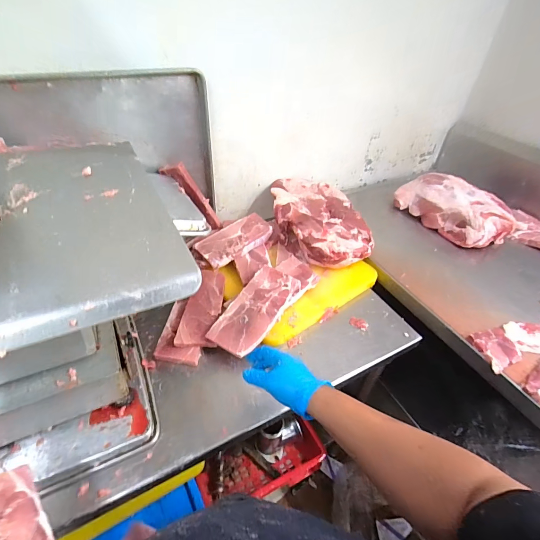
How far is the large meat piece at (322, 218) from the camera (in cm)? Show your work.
Edges: (275, 222), (365, 222)
Real span ≈ 26.6 cm
Apparent span = 365 - 275 = 90 px
Focal length ≈ 330 px
Distance = focal length · real span / apparent span = 330 · 26.6 / 90 = 97.5 cm
